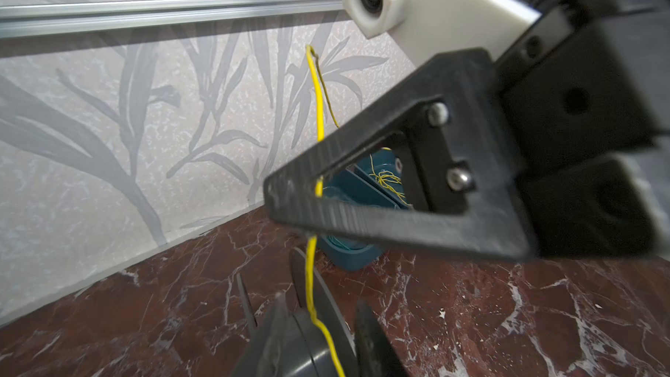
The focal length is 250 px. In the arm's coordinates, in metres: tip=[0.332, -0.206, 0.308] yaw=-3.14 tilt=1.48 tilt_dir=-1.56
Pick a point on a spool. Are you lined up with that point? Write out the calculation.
Spool: at (312, 358)
Going straight down, the gripper lands: below the picture
Gap right in the picture ~ -0.014 m
Gap up in the picture ~ 0.055 m
Picture right, in the arm's axes = (cos(yaw), sin(yaw)) = (cos(-3.14), sin(-3.14)) = (-1.000, -0.002)
Picture up, in the arm's axes = (-sin(yaw), cos(yaw)) = (0.002, -1.000)
Move = gap right * picture right + gap up * picture up = -0.014 * (-1.000, -0.002) + 0.055 * (0.002, -1.000) = (0.014, -0.055) m
Target = tip + move = (0.332, -0.206) + (0.014, -0.055) = (0.346, -0.261) m
Length of the move = sqrt(0.014**2 + (-0.055)**2) = 0.057 m
Lined up (within 0.02 m)? 0.057 >= 0.02, so no
